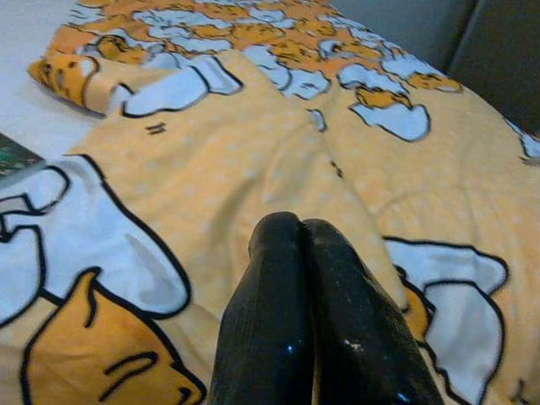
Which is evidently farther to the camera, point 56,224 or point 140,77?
point 140,77

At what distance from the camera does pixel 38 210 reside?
32.8cm

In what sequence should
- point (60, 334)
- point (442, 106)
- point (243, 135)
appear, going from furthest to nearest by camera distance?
point (442, 106) → point (243, 135) → point (60, 334)

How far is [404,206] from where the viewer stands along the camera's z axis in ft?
1.29

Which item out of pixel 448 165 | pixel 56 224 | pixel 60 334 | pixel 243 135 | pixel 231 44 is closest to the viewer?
pixel 60 334

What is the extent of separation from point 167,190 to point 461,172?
0.36m

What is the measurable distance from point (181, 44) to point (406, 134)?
509 millimetres

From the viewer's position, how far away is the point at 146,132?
15.35 inches

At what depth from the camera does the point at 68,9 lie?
0.92 meters

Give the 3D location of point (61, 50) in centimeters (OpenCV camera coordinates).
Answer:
(-39.3, -28.7, 66.2)

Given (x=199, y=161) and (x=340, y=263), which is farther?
(x=199, y=161)

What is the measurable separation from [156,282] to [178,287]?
0.060 feet

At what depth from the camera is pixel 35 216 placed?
1.057 ft

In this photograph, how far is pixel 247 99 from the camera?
422mm

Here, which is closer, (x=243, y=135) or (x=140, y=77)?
(x=243, y=135)

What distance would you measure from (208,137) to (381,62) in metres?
0.53

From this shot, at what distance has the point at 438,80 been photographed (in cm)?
70.1

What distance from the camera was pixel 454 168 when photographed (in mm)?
454

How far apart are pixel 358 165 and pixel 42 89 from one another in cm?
50.0

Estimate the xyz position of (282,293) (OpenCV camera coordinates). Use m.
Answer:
(0.002, 0.016, 0.064)

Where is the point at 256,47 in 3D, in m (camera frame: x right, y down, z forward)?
(-0.029, -0.338, 0.770)

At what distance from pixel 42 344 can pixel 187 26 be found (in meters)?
0.80

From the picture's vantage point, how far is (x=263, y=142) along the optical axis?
1.186 ft
